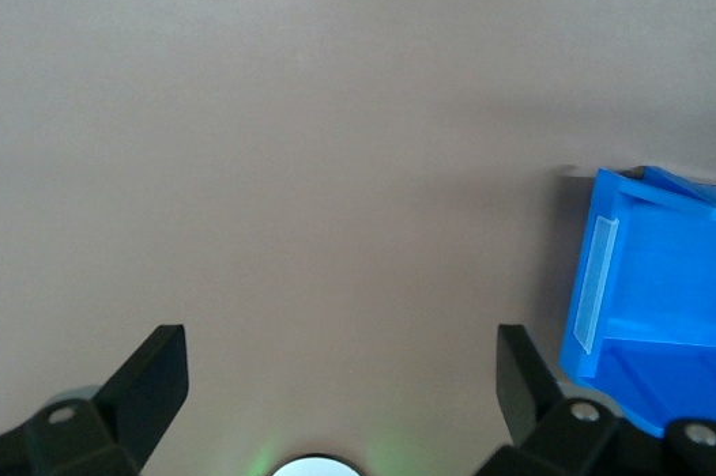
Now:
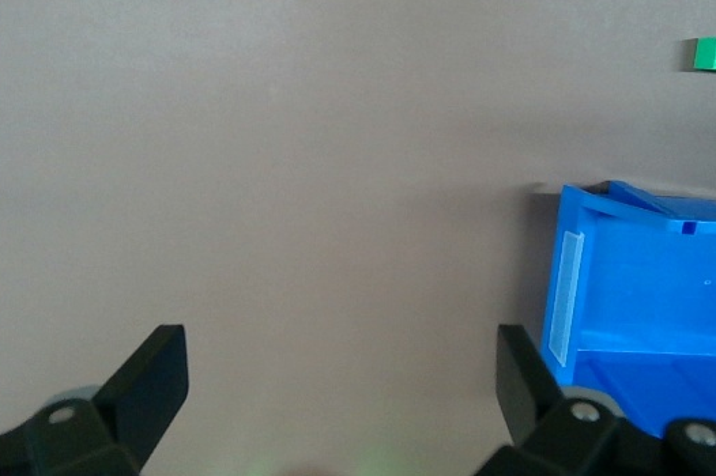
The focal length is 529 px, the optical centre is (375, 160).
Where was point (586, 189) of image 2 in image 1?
[621, 174]
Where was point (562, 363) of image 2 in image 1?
[588, 351]
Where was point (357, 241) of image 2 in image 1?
[381, 218]
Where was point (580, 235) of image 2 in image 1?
[614, 221]
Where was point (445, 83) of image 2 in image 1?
[480, 58]
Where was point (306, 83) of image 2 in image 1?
[336, 53]
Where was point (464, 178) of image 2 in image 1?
[495, 158]
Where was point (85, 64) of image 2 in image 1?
[107, 25]
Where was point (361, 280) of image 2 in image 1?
[383, 258]
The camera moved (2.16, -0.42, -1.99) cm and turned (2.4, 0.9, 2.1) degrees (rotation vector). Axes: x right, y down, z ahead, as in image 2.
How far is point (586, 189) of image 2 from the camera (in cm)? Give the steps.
Match in image 1: (621, 174)
Lens distortion: small
With the camera's turn undone = (621, 174) rotated by (-2.4, -0.9, -2.1) degrees = (612, 187)
Disparity in x = 612 - 586 = 26 px
Pixels from centre = 612 - 375 = 237 px
Depth = (focal length × move right - pixels from centre × move ahead) / disparity = (529 × 2.16 - 237 × (-1.99)) / 26 = (1142.64 - (-471.63)) / 26 = 1614.27 / 26 = 62.1 cm
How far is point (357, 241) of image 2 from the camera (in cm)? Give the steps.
Match in image 1: (381, 218)
Lens distortion: small
With the camera's turn undone = (381, 218) rotated by (-2.4, -0.9, -2.1) degrees = (375, 240)
Disparity in x = 375 - 357 = 18 px
Pixels from centre = 375 - 375 = 0 px
Depth = (focal length × move right - pixels from centre × move ahead) / disparity = (529 × 2.16 - 0 × (-1.99)) / 18 = (1142.64 - 0) / 18 = 1142.64 / 18 = 63.5 cm
